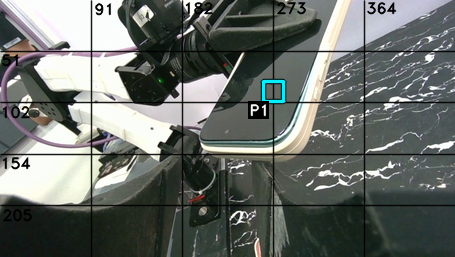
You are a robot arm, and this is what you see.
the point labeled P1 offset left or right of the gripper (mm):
right by 34
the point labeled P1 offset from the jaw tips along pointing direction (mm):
17
